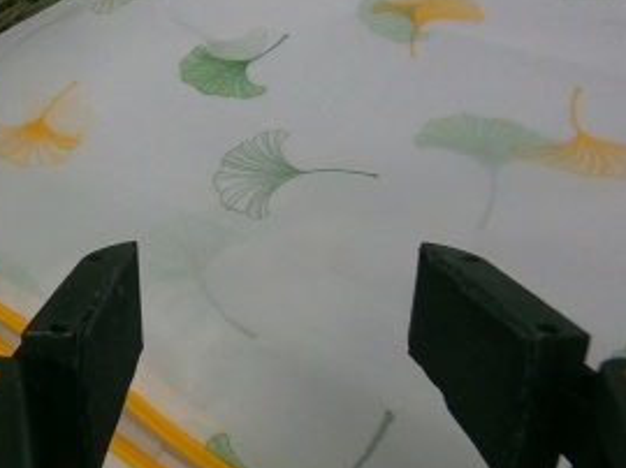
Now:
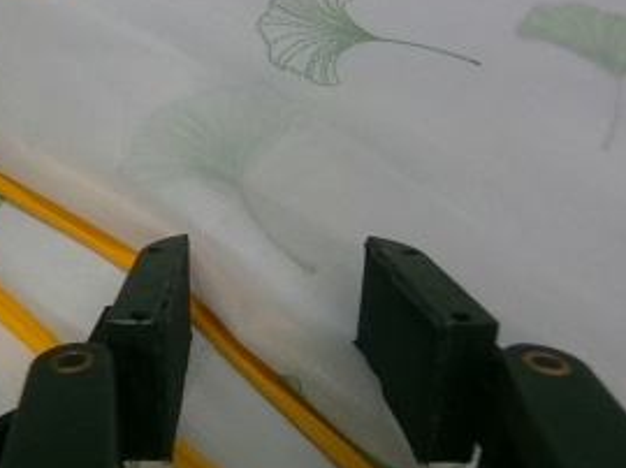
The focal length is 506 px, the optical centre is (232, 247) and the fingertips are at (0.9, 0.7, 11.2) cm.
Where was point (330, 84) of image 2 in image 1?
[265, 216]
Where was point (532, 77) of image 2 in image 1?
[425, 178]
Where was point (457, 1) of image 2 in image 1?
[367, 128]
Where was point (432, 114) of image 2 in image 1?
[344, 223]
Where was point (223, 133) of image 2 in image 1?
[186, 254]
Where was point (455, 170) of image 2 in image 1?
[363, 262]
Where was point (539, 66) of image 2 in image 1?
[431, 168]
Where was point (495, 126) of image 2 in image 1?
[394, 222]
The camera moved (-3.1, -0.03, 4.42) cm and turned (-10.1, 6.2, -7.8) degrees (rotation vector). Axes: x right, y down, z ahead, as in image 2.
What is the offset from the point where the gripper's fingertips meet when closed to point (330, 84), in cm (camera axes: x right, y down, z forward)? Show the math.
Same point in image 1: (265, 216)
Lens distortion: small
Corrected for the turn = (265, 216) rotated by (10.1, -6.2, 7.8) degrees = (221, 126)
Disparity in x = 221 - 330 = -109 px
Pixels from centre = 221 - 232 = -11 px
Depth = (focal length * move right - pixels from centre * move ahead) / disparity = (506 * (-3.1) - (-11) * 4.42) / (-109) = (-1568.6 - (-48.62)) / (-109) = -1519.98 / (-109) = 13.9 cm
Right of the camera = (x - centre x) * depth / focal length = (330 - 232) * 13.9 / 506 = 2.7 cm
Down from the camera = (y - centre y) * depth / focal length = (84 - 247) * 13.9 / 506 = -4.5 cm
From the fingertips = (right, down, depth) - fingertips = (2.7, -4.5, 13.9) - (0.9, 0.7, 11.2) = (1.8, -5.2, 2.7) cm
Between the fingers? no
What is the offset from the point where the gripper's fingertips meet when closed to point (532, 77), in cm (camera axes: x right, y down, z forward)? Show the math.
Same point in image 1: (425, 178)
Lens distortion: small
Corrected for the turn = (425, 178) rotated by (10.1, -6.2, 7.8) degrees = (384, 112)
Disparity in x = 384 - 532 = -148 px
Pixels from centre = 384 - 232 = 152 px
Depth = (focal length * move right - pixels from centre * move ahead) / disparity = (506 * (-3.1) - 152 * 4.42) / (-148) = (-1568.6 - 671.84) / (-148) = -2240.44 / (-148) = 15.1 cm
Right of the camera = (x - centre x) * depth / focal length = (532 - 232) * 15.1 / 506 = 9.0 cm
Down from the camera = (y - centre y) * depth / focal length = (77 - 247) * 15.1 / 506 = -5.1 cm
From the fingertips = (right, down, depth) - fingertips = (9.0, -5.1, 15.1) - (0.9, 0.7, 11.2) = (8.1, -5.8, 3.9) cm
Between the fingers? no
